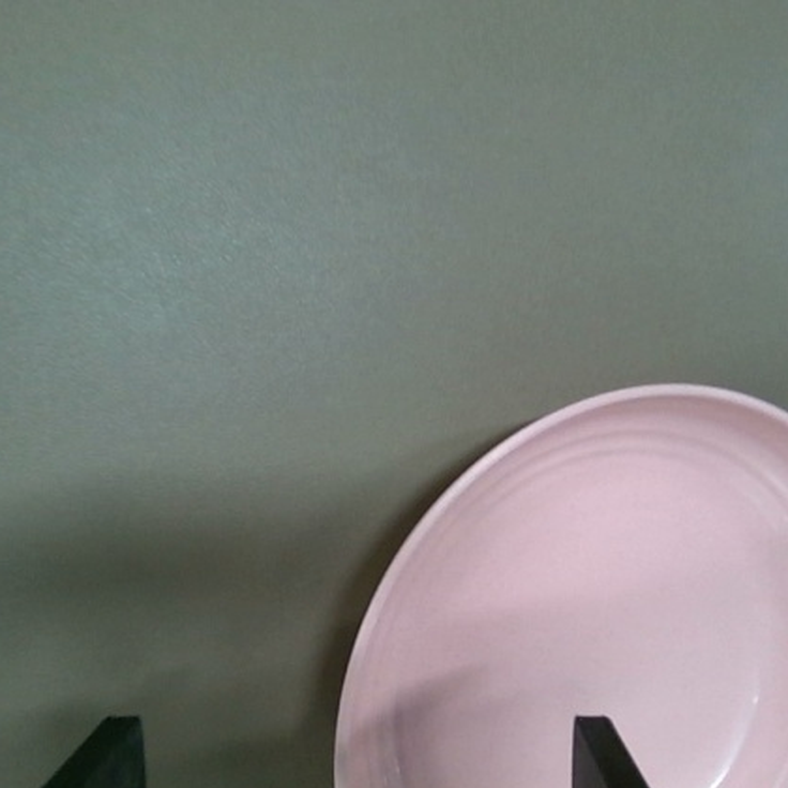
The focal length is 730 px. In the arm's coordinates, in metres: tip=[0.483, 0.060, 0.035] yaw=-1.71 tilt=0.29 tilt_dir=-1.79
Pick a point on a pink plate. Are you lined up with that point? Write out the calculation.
Pink plate: pixel (642, 620)
Where the gripper would land: (340, 693)
Gap right in the image ≈ 0.103 m
Gap up in the image ≈ 0.000 m
Image right, in the arm's axes = (cos(yaw), sin(yaw)) = (cos(-1.71), sin(-1.71)) = (-0.139, -0.990)
Image up, in the arm's axes = (-sin(yaw), cos(yaw)) = (0.990, -0.139)
Move = gap right * image right + gap up * image up = 0.103 * (-0.139, -0.990) + 0.000 * (0.990, -0.139) = (-0.014, -0.102) m
Target = tip + move = (0.483, 0.060) + (-0.014, -0.102) = (0.469, -0.042) m
Distance to move = sqrt((-0.014)^2 + (-0.102)^2) = 0.103 m
Lined up (within 0.02 m)? 0.103 >= 0.02, so no
